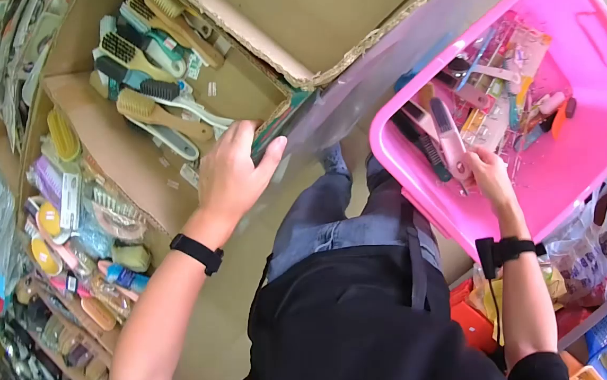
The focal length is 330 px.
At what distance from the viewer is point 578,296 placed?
92.9 cm

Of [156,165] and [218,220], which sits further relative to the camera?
[156,165]

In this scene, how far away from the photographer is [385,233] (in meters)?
0.53

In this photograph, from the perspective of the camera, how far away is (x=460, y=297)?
1.08m

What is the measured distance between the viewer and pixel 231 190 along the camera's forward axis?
39.1 cm

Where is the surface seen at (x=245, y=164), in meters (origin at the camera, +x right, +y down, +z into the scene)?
(-0.071, -0.031, 0.394)

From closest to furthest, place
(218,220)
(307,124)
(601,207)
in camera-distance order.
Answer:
(218,220)
(307,124)
(601,207)

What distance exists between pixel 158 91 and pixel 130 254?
1.194ft

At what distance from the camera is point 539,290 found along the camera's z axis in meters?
0.34

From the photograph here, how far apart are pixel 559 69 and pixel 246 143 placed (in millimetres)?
792

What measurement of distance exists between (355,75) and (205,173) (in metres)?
0.28

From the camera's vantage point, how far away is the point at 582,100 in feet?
1.93

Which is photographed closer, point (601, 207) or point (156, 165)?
point (156, 165)

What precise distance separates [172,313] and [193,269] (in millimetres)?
61

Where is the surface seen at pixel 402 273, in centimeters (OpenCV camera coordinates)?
(13.7, 11.9, 43.7)

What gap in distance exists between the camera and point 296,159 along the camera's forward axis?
1.04 meters

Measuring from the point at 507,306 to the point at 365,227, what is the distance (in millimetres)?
278

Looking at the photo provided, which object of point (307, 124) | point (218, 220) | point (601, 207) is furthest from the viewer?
point (601, 207)

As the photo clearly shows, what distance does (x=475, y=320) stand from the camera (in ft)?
3.35

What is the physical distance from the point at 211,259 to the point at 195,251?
0.02 metres

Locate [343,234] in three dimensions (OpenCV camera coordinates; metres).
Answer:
(0.072, 0.080, 0.580)

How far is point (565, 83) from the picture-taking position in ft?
2.00
